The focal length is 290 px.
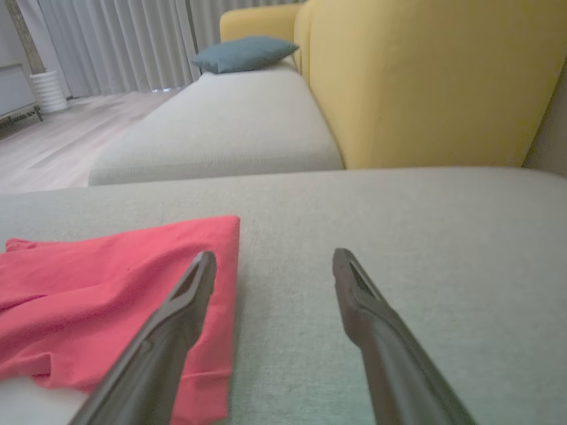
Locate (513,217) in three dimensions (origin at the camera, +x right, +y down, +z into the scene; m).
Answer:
(0.234, 0.005, 0.301)

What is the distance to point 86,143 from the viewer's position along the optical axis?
1.89m

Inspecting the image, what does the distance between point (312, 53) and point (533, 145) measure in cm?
100.9

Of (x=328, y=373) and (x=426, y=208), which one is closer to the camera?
(x=328, y=373)

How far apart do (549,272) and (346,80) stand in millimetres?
518

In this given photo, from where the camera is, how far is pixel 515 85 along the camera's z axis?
468 millimetres

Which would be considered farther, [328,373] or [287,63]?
[287,63]

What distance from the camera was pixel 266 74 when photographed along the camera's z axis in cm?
138.4

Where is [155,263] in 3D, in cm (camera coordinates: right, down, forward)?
(-8.2, 3.2, 17.9)

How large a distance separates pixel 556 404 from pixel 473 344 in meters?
0.05

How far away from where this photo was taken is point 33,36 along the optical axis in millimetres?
2824

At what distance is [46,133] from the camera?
7.220ft

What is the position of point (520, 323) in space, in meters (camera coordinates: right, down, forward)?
(0.159, 0.074, 0.191)

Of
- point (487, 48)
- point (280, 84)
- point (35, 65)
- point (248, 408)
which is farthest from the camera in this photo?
point (35, 65)

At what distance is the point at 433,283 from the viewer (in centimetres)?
22.3

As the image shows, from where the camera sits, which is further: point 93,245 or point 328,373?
point 93,245

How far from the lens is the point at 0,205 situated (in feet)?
1.29

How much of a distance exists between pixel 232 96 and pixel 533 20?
748 mm

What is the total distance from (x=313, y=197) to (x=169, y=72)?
3722 millimetres

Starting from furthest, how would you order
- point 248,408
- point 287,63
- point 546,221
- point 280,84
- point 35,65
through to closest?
point 35,65 → point 287,63 → point 280,84 → point 546,221 → point 248,408

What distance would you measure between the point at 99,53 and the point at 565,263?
168.11 inches

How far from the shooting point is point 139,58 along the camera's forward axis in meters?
3.34

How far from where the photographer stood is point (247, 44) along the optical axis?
5.345 feet
